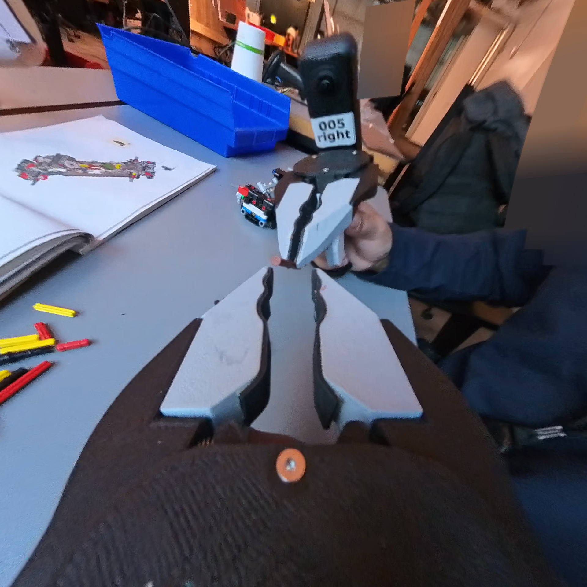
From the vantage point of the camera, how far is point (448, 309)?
1.366 ft

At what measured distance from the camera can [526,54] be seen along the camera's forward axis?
3.687m

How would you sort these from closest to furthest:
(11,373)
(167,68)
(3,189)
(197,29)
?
(11,373) < (3,189) < (167,68) < (197,29)

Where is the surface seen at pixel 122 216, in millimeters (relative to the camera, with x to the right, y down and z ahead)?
(-176, -79, 254)

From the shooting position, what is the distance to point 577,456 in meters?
0.164

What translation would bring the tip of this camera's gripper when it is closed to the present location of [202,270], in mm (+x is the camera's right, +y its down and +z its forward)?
(-90, -8, 91)

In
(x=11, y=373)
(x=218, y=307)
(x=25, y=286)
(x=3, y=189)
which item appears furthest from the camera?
(x=3, y=189)

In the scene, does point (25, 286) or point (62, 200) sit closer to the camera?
point (25, 286)

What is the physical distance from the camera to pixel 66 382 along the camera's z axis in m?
0.146

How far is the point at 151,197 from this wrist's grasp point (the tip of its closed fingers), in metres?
0.239

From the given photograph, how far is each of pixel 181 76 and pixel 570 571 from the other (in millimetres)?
672

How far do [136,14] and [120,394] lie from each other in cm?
395.5

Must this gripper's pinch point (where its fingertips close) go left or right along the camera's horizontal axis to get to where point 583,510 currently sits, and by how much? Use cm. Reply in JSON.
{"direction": "right", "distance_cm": 17.5}

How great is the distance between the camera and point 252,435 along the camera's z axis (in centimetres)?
15.8

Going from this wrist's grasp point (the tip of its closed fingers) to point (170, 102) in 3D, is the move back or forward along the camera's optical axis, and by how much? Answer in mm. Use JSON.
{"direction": "forward", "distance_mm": 288}

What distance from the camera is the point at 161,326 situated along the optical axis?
190 millimetres

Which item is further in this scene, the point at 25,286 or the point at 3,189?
the point at 3,189

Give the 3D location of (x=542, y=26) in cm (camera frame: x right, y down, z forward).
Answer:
(360.3, -385.5, 355.9)

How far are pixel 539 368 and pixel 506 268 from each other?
16.9 cm

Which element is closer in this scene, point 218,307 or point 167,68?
point 218,307

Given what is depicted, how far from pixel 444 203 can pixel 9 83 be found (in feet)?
4.328

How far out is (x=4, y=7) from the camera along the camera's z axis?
0.296 meters

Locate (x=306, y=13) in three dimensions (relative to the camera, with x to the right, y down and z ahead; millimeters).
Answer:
(248, -5474, 4817)

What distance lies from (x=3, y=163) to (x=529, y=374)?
0.545m

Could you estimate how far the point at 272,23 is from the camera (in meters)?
4.818

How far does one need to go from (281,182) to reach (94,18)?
10.179 ft

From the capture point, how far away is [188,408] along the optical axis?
0.064m
